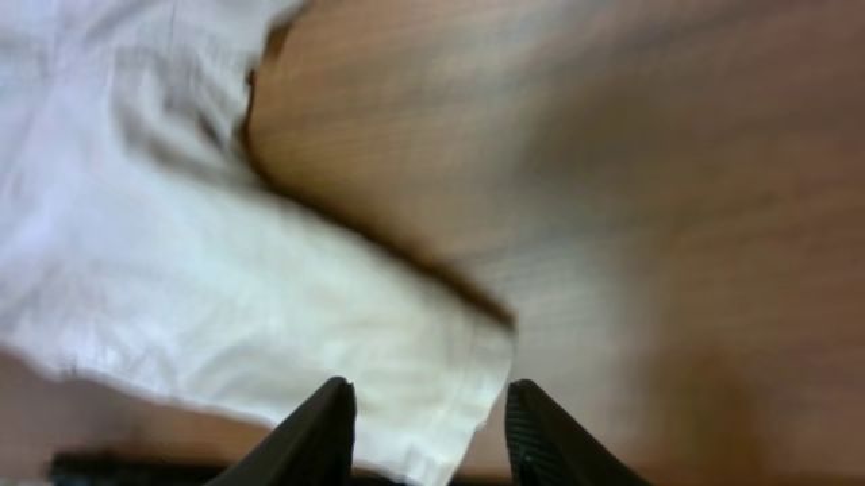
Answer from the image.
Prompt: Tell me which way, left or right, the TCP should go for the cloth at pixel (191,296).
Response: Left.

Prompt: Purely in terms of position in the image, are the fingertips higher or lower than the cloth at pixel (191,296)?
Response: Lower.

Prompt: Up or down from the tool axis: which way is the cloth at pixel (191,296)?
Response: Down.

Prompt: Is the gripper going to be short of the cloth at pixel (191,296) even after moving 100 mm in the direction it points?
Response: Yes.

